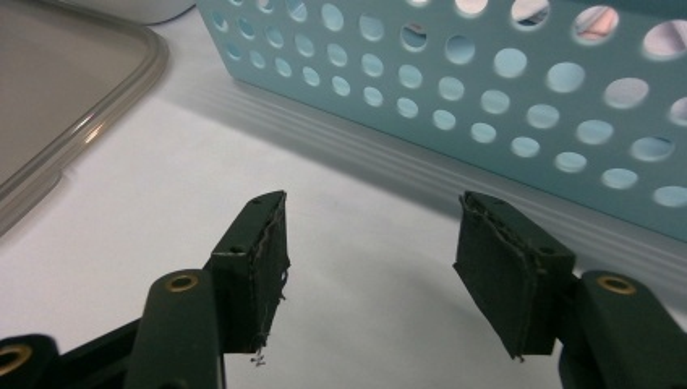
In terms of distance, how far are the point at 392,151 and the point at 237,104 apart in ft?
0.275

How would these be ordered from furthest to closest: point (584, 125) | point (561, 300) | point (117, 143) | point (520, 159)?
point (117, 143) → point (520, 159) → point (584, 125) → point (561, 300)

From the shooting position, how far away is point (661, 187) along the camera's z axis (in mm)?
108

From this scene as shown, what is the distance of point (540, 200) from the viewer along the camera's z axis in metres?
0.136

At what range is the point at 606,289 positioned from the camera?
61mm

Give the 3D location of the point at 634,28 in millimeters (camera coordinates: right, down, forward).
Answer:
(66, -38, 79)

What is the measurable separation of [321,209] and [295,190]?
0.015 m

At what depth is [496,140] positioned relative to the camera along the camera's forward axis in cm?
12.7

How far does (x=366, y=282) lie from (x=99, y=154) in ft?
0.463

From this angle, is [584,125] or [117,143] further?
[117,143]

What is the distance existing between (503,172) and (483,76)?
4.5 centimetres

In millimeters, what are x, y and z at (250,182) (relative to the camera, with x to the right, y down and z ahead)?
(-40, -5, 152)

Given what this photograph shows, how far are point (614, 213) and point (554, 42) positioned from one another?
0.073 metres

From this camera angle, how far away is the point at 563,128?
109 mm

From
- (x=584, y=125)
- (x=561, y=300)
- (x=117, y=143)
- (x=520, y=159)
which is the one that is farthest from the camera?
(x=117, y=143)

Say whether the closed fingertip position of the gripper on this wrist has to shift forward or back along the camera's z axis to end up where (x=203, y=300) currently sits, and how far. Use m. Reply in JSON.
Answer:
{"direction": "back", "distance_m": 0.053}

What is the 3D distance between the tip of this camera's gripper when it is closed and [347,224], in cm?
2.6

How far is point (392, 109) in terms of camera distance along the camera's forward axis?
0.142 meters

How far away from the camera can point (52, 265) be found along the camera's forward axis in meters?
0.137

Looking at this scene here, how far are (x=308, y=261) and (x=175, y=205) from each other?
0.064 m

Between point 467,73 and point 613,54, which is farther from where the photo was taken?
point 467,73

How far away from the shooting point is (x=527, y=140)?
0.120 meters

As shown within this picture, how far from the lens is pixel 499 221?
0.080 metres

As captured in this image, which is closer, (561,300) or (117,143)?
(561,300)

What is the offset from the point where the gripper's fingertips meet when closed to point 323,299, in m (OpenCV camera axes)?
(-0.016, 0.030, 0.010)

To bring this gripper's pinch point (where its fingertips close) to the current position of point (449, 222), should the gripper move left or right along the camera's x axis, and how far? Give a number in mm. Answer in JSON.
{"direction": "right", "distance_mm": 32}

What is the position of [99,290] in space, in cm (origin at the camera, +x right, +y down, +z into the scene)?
(-9.0, 3.6, 13.0)
